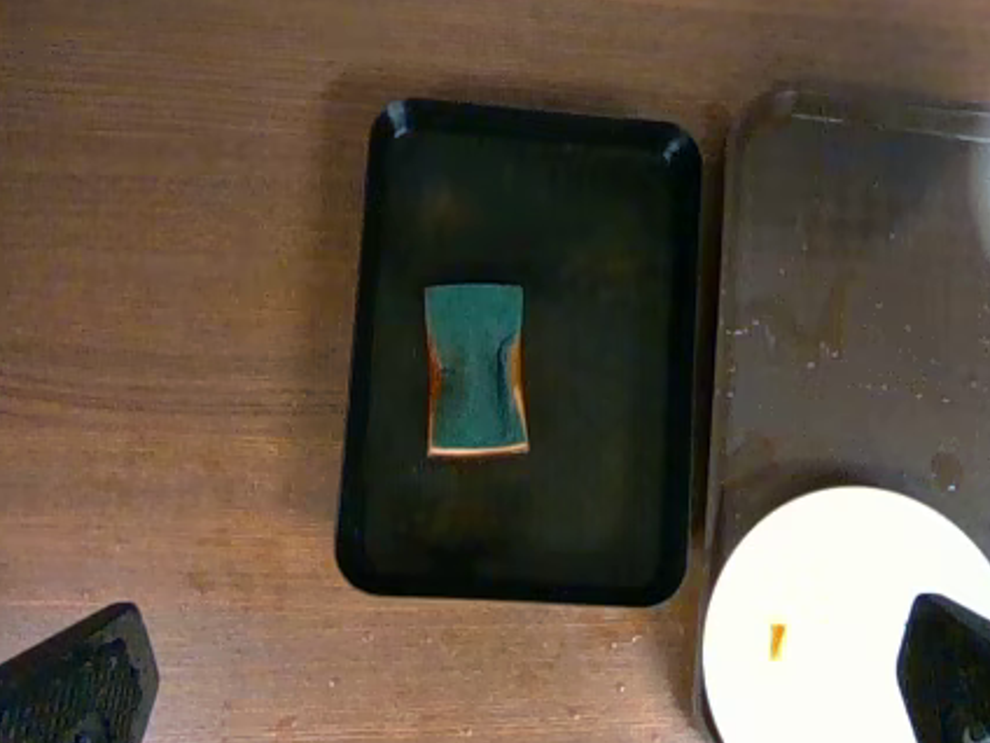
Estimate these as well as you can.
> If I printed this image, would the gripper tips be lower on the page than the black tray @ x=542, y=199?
Yes.
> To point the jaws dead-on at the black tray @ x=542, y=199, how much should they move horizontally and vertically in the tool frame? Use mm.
Move the gripper 5 mm right and 37 mm down.
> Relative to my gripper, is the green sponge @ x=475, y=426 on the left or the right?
Left.
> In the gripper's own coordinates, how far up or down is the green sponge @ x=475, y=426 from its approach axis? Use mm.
Go 138 mm down.
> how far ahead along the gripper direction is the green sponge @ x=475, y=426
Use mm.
It's 290 mm.
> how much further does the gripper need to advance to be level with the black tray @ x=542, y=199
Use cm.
Around 39.1 cm forward.
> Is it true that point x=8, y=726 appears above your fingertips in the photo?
No.
